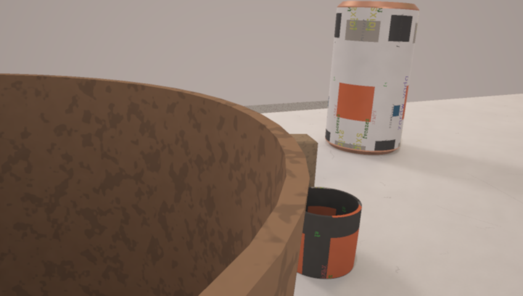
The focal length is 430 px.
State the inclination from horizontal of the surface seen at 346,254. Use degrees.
88°

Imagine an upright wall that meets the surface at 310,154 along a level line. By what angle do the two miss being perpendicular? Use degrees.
90°

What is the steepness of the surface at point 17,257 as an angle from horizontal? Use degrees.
87°

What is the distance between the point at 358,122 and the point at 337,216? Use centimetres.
19 cm

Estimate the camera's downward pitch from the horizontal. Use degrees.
17°

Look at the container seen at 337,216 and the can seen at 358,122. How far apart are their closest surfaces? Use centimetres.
16 cm

